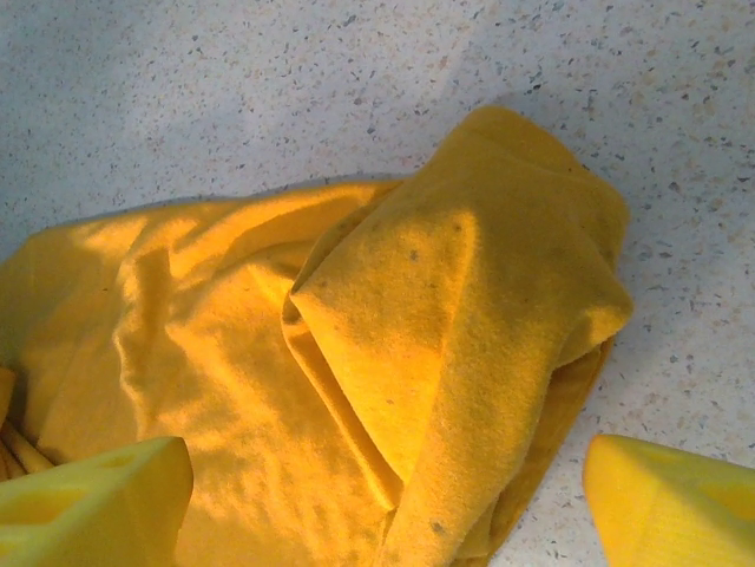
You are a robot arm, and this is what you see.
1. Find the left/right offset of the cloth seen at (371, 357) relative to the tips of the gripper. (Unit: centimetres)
0.4 centimetres to the left.
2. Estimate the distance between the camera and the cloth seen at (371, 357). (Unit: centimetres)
15.1 centimetres.
